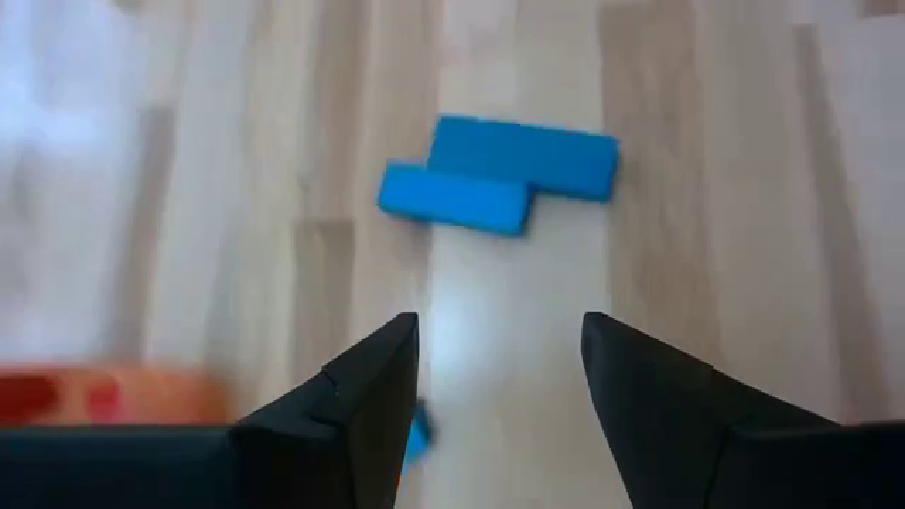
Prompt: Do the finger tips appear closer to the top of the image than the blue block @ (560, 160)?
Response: No.

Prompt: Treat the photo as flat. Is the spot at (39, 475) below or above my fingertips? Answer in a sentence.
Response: In the photo, the spot at (39, 475) is below the fingertips.

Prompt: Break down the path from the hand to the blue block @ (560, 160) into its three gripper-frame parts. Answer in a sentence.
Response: Head 3.9cm to the right, 2.5cm up and 12.4cm forward.

